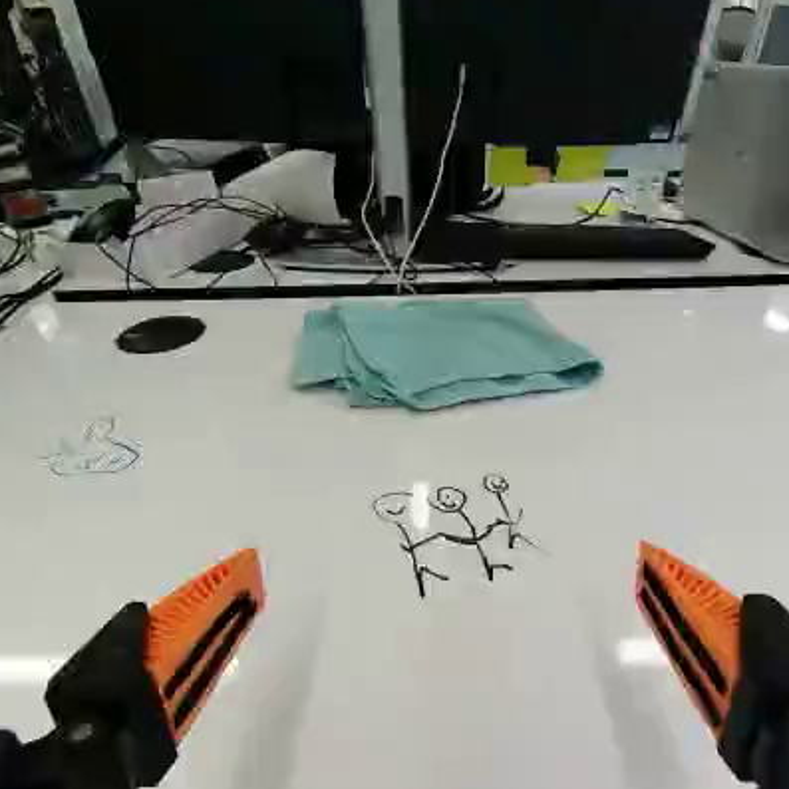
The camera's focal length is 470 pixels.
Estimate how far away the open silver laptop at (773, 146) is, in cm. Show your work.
Physical size: about 25.6 cm
Endpoints: (773, 66), (773, 259)
Size in the image = 259 - 66 = 193 px
Depth = focal length * physical size / size in the image = 470 * 25.6 / 193 = 62.3 cm
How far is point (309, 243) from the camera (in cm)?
70.7
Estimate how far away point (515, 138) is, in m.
0.656
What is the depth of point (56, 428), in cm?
39.3
